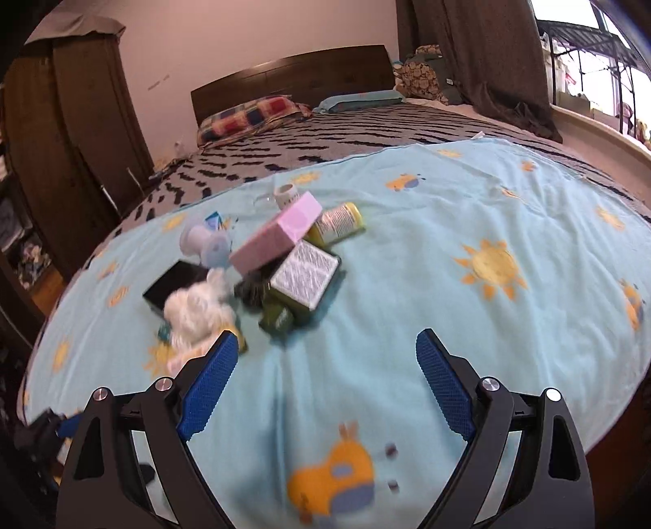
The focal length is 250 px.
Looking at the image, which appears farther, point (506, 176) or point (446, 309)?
point (506, 176)

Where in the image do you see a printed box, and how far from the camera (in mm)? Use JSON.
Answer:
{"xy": [305, 278], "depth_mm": 182}

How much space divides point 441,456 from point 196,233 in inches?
11.94

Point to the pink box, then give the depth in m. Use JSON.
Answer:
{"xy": [276, 235], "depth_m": 0.198}

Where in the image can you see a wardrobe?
[69,162]

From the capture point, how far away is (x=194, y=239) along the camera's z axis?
261 millimetres

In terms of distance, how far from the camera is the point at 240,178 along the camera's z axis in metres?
0.566

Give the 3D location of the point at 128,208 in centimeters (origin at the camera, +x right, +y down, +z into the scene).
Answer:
(-125.1, -38.1, 120.6)

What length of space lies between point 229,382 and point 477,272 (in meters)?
0.200

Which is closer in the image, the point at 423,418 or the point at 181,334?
the point at 423,418

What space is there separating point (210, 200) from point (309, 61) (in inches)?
62.30

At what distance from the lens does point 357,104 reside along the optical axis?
1.275 m

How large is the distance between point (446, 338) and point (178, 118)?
2.157 metres

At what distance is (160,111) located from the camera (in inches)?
54.70

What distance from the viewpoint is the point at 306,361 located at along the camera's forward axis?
0.155 meters

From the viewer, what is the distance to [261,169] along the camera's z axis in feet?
1.909

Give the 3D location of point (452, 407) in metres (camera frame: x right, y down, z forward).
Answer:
(0.043, 0.047, 0.067)

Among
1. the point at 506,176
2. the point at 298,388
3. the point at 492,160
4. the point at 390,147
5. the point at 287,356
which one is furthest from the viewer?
the point at 390,147

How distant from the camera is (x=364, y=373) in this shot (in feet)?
0.452

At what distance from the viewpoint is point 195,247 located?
0.261 metres
